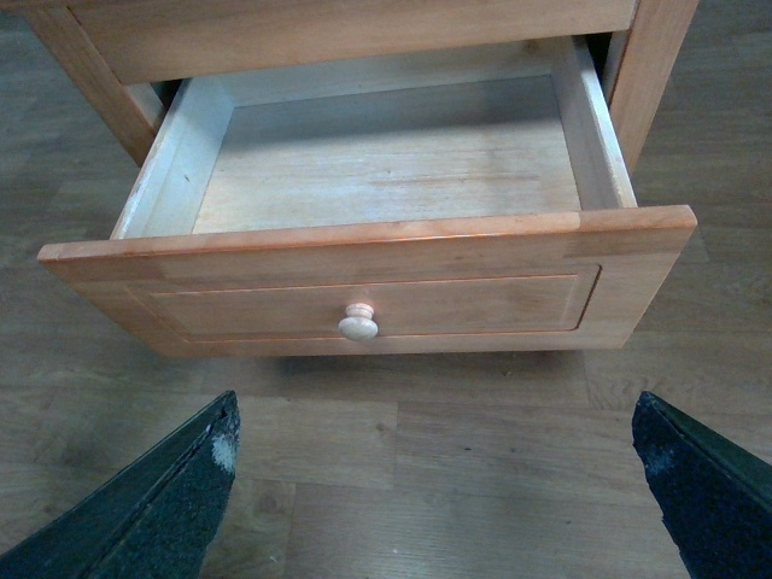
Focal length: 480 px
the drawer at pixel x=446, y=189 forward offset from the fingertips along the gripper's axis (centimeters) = 32
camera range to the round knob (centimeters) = 30
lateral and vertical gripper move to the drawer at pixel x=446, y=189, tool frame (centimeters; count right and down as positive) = [4, 6]
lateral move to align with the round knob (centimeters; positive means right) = -3
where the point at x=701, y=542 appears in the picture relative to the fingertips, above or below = below
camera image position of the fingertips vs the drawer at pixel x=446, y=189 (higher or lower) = lower
